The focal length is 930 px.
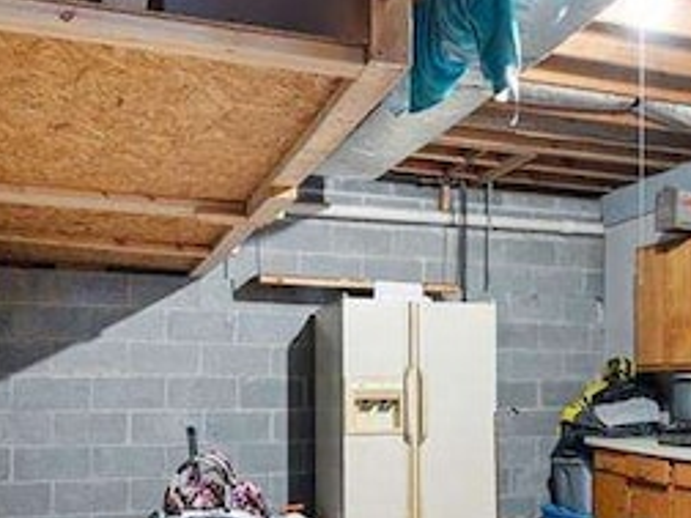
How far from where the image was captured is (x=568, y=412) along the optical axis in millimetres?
5877

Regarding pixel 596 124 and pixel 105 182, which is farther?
pixel 596 124

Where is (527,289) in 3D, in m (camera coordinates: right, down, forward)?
(1.26, 0.20, 6.35)

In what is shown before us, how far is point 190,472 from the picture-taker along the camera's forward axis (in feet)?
16.2

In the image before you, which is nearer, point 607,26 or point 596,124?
point 607,26

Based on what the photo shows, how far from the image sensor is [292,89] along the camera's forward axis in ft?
7.79

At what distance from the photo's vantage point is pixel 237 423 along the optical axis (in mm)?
5887

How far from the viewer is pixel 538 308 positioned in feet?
20.8

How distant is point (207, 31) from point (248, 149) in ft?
3.08

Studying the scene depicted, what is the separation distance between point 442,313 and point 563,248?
4.41ft

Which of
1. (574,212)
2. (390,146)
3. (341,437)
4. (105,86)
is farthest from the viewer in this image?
(574,212)

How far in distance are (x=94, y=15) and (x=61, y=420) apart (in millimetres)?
4115

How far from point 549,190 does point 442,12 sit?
3779mm

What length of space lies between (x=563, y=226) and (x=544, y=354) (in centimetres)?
91

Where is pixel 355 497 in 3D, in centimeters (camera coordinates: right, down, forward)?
(5, 137, 532)

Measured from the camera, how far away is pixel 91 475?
224 inches

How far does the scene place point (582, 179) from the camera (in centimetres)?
624

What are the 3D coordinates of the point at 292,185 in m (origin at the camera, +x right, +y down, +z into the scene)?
(-0.16, -0.24, 3.26)

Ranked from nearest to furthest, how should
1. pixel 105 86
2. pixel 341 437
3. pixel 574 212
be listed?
pixel 105 86, pixel 341 437, pixel 574 212

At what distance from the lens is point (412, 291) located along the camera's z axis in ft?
18.9

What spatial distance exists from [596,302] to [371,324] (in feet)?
6.14

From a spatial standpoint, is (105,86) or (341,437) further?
(341,437)

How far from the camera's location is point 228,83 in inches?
93.0
